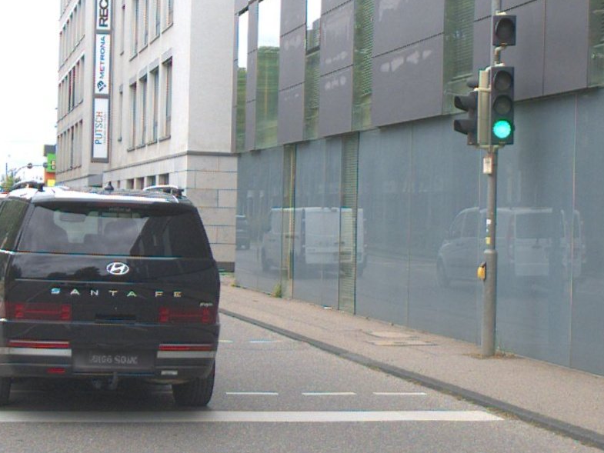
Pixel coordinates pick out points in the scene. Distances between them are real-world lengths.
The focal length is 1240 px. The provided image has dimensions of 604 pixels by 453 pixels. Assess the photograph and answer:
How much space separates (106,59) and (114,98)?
1.65m

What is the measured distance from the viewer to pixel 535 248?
14.8 meters

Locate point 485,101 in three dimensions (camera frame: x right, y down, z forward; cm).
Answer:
(211, -138, 1464)

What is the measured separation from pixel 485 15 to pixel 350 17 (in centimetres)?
570

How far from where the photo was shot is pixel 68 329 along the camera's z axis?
861 centimetres

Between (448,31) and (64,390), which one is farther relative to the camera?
(448,31)

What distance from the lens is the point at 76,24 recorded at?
74617 millimetres

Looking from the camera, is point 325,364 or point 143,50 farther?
point 143,50

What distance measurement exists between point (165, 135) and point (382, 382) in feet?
96.4

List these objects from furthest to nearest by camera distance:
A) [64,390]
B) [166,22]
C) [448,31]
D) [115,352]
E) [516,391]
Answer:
[166,22] → [448,31] → [516,391] → [64,390] → [115,352]

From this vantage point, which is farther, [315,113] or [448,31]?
[315,113]

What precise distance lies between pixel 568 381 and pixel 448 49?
5873mm

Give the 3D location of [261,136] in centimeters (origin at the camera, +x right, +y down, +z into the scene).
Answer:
(-89, -189, 2751)

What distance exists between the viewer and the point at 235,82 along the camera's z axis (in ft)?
97.6

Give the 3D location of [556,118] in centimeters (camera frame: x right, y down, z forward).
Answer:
(286, -117, 1433)

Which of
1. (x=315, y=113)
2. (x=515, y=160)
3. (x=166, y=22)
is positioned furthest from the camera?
(x=166, y=22)

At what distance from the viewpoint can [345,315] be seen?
21062 mm

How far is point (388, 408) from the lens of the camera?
1071 cm

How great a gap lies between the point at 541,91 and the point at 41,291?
7517 millimetres

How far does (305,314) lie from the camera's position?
21.2 meters

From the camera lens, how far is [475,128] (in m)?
14.6

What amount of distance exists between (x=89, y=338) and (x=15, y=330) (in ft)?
1.73

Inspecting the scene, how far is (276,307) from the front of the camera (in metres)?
23.0
